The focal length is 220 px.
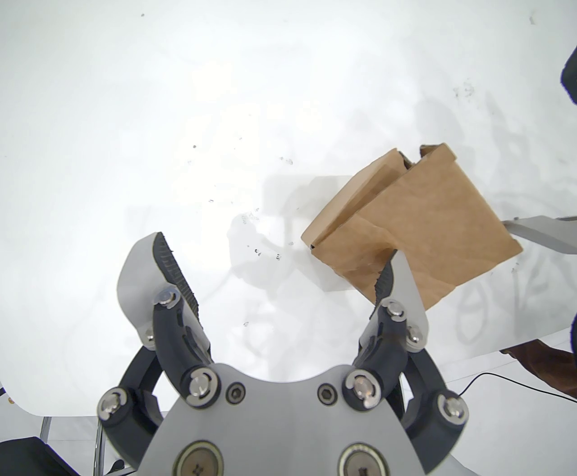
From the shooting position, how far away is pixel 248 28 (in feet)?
0.620

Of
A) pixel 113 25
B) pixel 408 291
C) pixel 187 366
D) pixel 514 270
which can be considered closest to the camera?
pixel 187 366

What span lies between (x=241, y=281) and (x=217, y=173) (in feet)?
0.352

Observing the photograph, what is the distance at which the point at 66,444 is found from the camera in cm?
98.0

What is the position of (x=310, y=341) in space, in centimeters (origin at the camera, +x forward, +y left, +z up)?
(22.4, -3.1, -10.3)

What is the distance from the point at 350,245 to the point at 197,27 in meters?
0.243

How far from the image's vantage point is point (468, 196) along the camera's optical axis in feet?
0.340

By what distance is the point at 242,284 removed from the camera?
21.6 cm

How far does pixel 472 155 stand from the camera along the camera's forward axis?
0.205m

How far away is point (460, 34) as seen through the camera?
191mm

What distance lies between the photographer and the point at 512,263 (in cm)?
21.6

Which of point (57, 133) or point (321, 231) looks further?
point (57, 133)

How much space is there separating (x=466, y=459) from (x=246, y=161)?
6.265ft

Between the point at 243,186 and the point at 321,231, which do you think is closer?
the point at 321,231

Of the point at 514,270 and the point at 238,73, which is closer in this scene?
the point at 238,73

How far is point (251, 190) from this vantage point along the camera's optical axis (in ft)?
0.676

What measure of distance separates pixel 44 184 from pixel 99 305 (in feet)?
0.444

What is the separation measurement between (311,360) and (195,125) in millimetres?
262

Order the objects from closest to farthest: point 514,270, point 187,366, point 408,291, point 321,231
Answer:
point 187,366
point 408,291
point 321,231
point 514,270

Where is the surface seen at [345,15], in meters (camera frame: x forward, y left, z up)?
(0.189, -0.062, 0.215)

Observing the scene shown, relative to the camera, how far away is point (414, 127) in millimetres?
201

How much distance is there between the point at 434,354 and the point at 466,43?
12.81 inches

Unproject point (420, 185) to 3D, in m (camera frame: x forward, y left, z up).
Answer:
(0.105, -0.069, 0.029)
